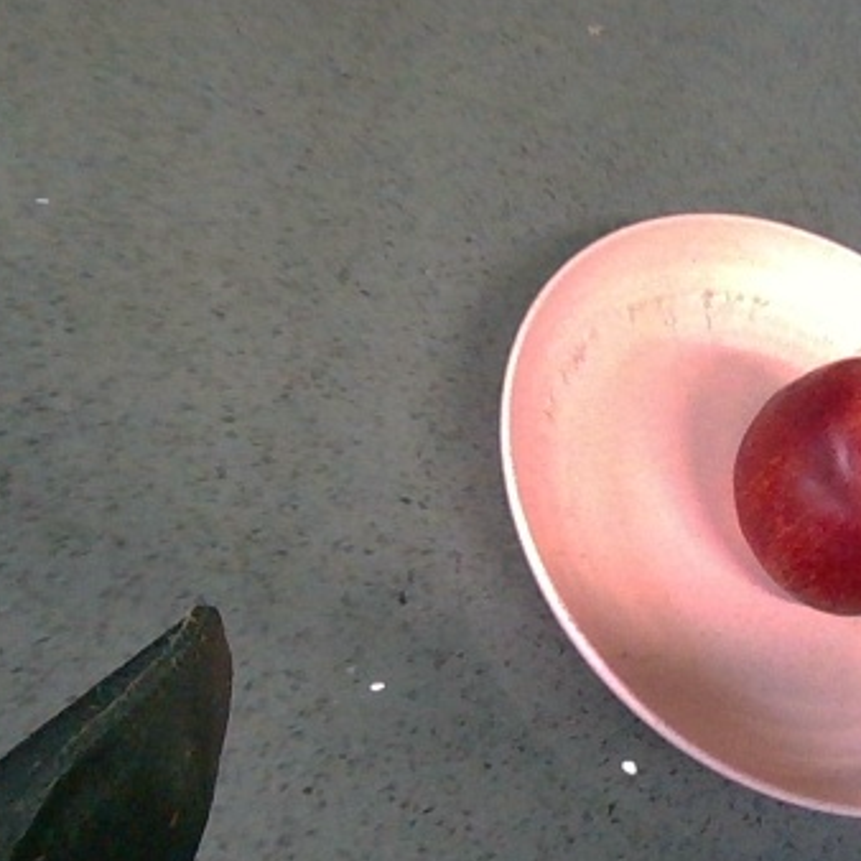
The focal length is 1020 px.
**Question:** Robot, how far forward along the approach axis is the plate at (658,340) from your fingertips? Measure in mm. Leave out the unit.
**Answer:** 273

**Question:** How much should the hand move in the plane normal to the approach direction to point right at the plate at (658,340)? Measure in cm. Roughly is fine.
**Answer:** right: 4 and down: 9

